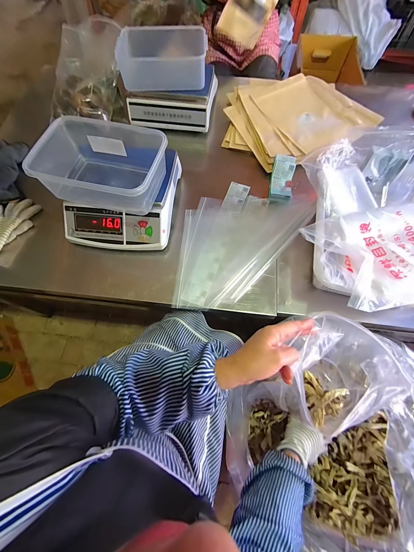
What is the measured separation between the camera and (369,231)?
52.6cm

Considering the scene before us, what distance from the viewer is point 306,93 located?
0.857m

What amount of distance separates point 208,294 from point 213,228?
203mm

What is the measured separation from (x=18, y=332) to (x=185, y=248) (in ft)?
3.413

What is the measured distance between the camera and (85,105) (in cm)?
78.8

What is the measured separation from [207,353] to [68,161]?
587 mm

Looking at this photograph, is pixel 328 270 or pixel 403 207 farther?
pixel 403 207

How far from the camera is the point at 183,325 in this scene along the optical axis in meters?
0.592

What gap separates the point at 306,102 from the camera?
33.41 inches

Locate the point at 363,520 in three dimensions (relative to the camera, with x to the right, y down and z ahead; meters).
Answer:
(0.361, 0.565, 0.536)

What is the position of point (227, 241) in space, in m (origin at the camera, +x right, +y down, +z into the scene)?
(0.056, -0.096, 0.651)

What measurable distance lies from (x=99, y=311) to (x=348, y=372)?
106.2 cm

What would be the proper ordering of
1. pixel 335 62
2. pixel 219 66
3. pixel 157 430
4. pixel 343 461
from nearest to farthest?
pixel 157 430 < pixel 343 461 < pixel 219 66 < pixel 335 62

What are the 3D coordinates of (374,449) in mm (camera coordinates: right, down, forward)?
(428, 445, 593)

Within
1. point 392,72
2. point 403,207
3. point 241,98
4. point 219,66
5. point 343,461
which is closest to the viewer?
point 403,207

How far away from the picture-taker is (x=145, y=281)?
618 mm

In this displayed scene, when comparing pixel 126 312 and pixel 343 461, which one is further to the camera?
pixel 126 312

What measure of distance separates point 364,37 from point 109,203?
6.672 feet

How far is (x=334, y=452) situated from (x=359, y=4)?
2.399 m

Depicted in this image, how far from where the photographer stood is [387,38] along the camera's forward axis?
4.808 ft

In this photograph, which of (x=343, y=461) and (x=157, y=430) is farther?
(x=343, y=461)

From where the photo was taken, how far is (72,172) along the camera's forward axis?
1.997ft

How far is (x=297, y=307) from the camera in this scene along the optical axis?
58.4 cm
